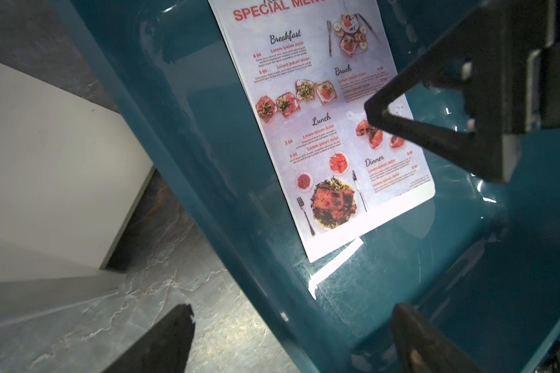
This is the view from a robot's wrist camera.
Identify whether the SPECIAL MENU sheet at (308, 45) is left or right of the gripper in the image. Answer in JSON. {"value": "right"}
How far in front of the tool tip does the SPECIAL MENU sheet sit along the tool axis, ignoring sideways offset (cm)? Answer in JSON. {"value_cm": 16}
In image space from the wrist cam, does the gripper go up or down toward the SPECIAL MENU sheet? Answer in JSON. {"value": "up"}
